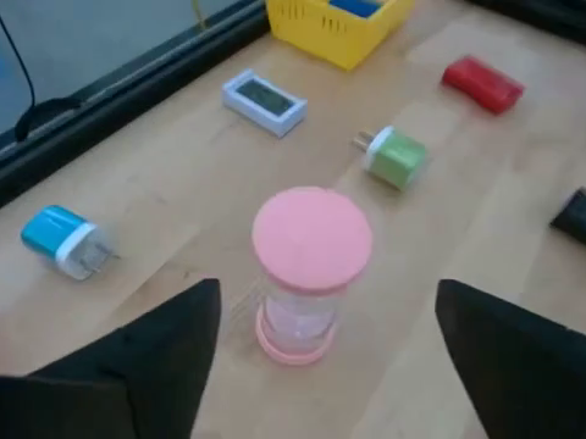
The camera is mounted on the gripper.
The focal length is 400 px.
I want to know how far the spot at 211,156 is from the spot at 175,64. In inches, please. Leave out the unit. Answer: 3.8
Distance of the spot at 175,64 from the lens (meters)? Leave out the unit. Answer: 0.327
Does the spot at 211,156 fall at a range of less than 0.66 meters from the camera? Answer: Yep.
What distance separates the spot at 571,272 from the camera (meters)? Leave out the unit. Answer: 0.255
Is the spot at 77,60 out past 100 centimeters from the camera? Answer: Yep.
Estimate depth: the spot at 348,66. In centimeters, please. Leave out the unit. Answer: 35.9
